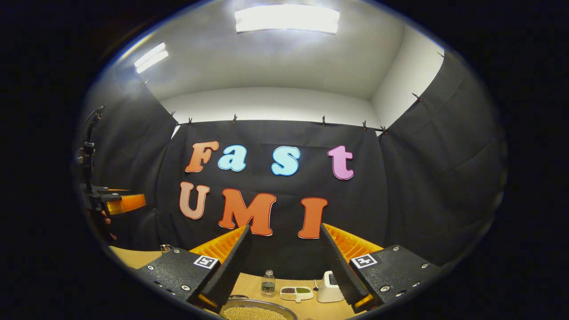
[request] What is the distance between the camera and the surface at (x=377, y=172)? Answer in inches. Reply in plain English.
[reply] The estimated depth of the surface at (x=377, y=172) from the camera is 29.5 inches.
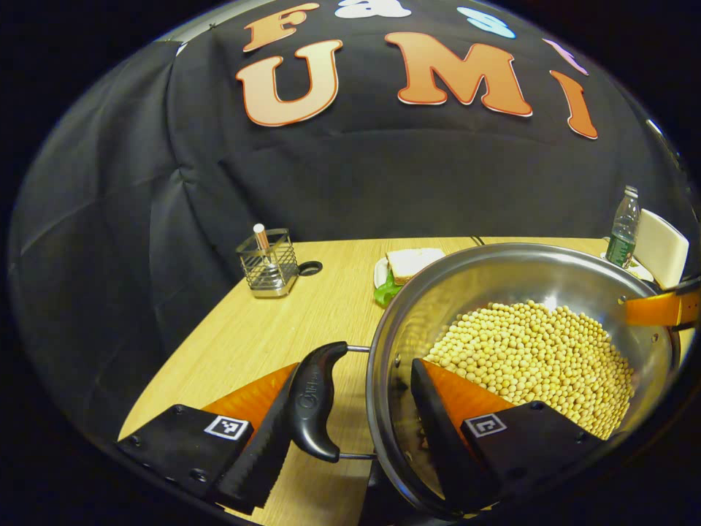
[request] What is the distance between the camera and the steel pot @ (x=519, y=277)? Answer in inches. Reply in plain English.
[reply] The estimated depth of the steel pot @ (x=519, y=277) from the camera is 7.4 inches.
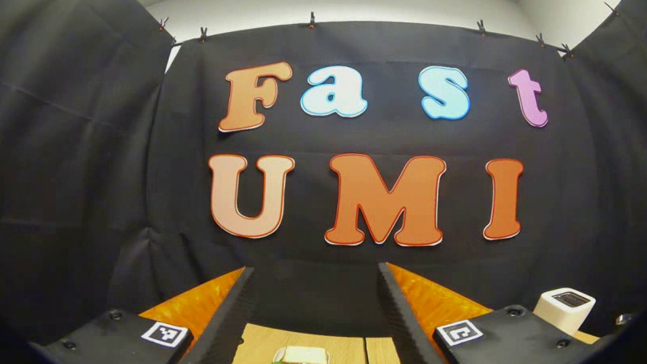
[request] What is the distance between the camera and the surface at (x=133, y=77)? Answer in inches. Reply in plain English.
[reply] The estimated depth of the surface at (x=133, y=77) from the camera is 27.9 inches.
